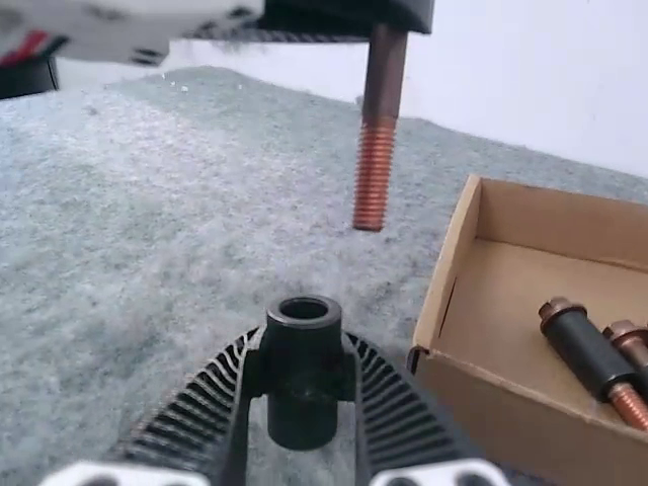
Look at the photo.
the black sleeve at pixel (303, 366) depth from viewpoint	10.7 cm
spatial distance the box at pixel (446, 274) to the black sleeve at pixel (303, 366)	9.4 cm
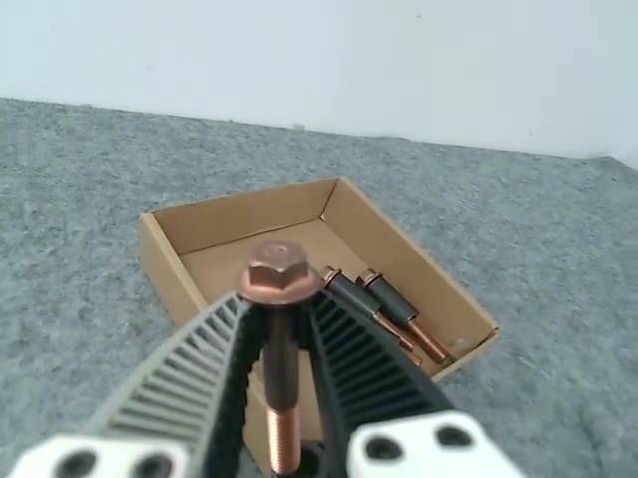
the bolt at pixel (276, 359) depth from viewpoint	12.1 cm
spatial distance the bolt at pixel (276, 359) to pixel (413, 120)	45.5 cm
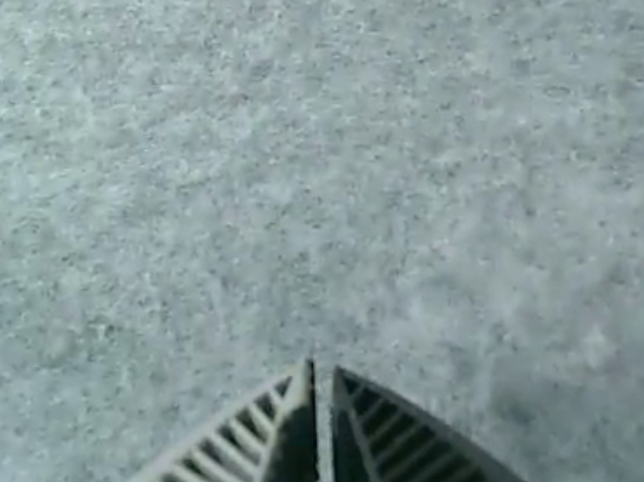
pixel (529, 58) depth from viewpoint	23.1 cm
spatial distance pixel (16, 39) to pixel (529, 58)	18.3 cm
